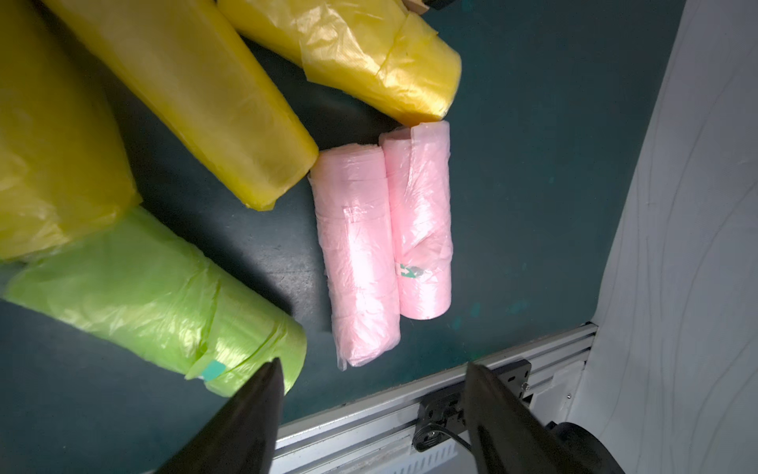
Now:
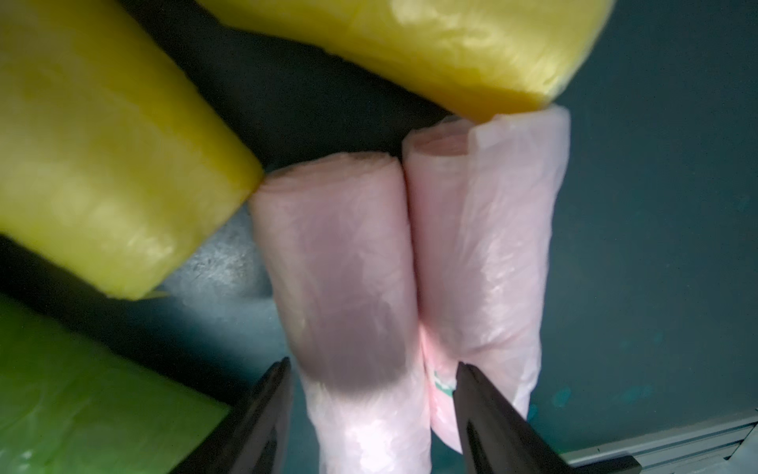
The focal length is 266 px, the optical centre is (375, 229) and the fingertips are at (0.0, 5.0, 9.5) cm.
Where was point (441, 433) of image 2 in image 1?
[405, 306]
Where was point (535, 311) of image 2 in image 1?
[446, 217]
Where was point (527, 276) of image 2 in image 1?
[440, 196]
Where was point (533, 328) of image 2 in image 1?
[446, 227]
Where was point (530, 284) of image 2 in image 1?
[442, 200]
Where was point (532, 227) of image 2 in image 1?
[439, 171]
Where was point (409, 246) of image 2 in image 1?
[387, 187]
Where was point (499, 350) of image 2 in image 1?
[431, 238]
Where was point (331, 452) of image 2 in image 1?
[352, 307]
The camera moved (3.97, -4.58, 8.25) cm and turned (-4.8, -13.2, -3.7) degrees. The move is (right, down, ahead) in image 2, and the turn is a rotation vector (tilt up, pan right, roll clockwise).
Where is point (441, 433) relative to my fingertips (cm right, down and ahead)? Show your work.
Match in image 1: (405, 306)
Lens distortion: small
Corrected for the turn = (405, 306) rotated by (4.8, 13.2, 3.7) degrees = (464, 289)
Parallax in y = 289 - 433 = -144 px
Pixels from centre = 289 - 229 = 60 px
Depth = (focal length · move down - pixels from centre · move ahead) / parallax = (266 · (-4.58) - 60 · 8.25) / (-144) = (-1218.28 - 495) / (-144) = -1713.28 / (-144) = 11.9 cm
Right of the camera ≈ 2.9 cm
Down from the camera ≈ 8.5 cm
Offset = (right, down, depth) - fingertips = (2.9, 8.5, 11.9) - (0.0, 5.0, 9.5) = (2.9, 3.5, 2.4) cm
If I closed now, would that point be between the fingertips? no
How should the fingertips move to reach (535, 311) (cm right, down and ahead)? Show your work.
Match in image 1: (446, 217)
Lens distortion: small
Corrected for the turn = (446, 217) rotated by (4.8, 13.2, 3.7) degrees = (520, 199)
Parallax in y = 199 - 311 = -112 px
Pixels from centre = 199 - 229 = -30 px
Depth = (focal length · move down - pixels from centre · move ahead) / parallax = (266 · (-4.58) - (-30) · 8.25) / (-112) = (-1218.28 - (-247.5)) / (-112) = -970.78 / (-112) = 8.7 cm
Right of the camera ≈ 5.2 cm
Down from the camera ≈ 2.5 cm
Offset = (right, down, depth) - fingertips = (5.2, 2.5, 8.7) - (0.0, 5.0, 9.5) = (5.2, -2.5, -0.8) cm
If I closed now, would that point be between the fingertips? no
